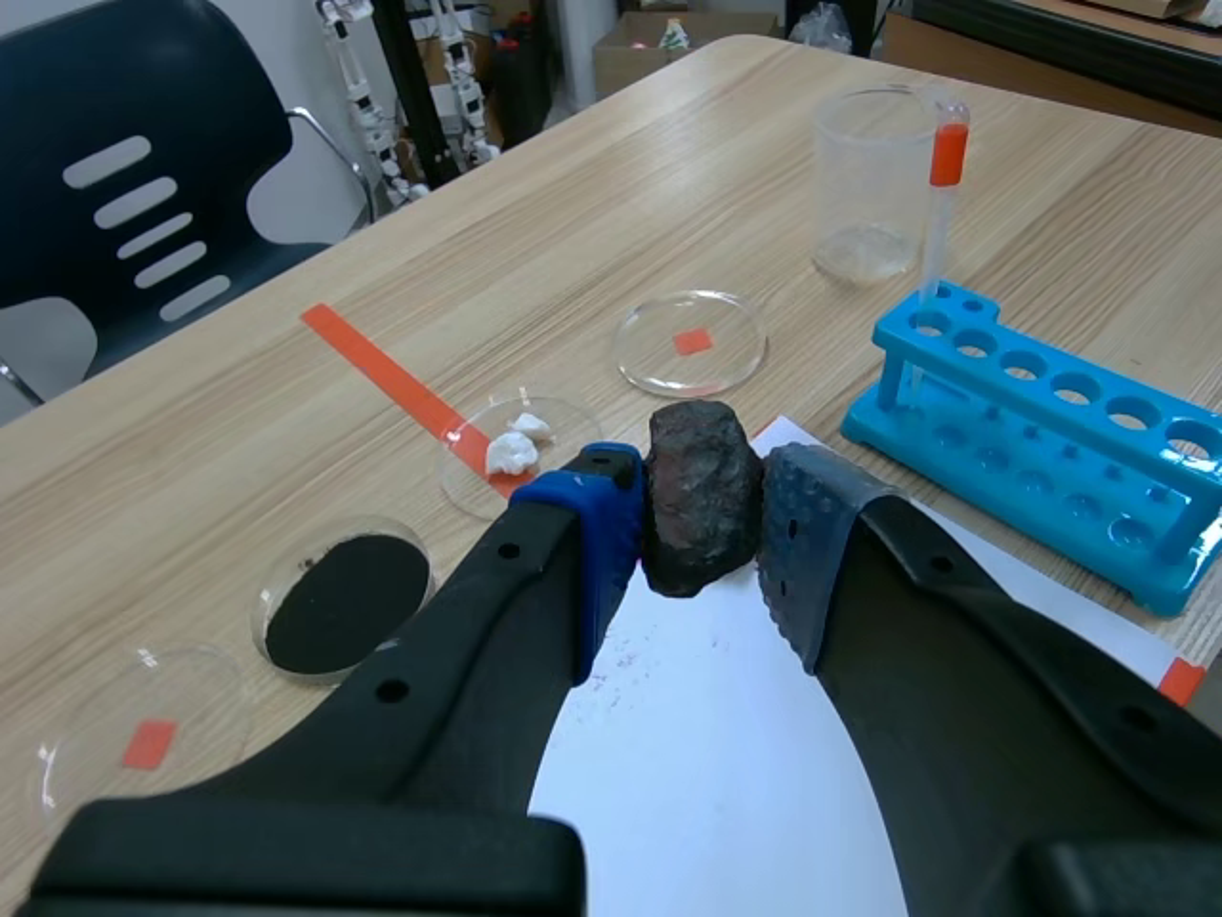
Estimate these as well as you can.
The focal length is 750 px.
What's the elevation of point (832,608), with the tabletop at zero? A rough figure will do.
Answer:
Its height is 8 in.
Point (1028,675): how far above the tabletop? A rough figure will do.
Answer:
Its height is 9 in.
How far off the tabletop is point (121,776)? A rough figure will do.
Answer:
It's 0 in up.
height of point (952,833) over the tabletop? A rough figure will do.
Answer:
It's 8 in up.
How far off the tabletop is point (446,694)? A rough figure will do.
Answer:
Its height is 9 in.
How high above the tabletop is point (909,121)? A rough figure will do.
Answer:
It's 3 in up.
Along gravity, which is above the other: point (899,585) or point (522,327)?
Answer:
Point (899,585) is higher.
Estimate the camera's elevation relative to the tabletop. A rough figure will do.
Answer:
It's 12 in up.
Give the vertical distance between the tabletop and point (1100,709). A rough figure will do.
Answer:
It's 9 in up.
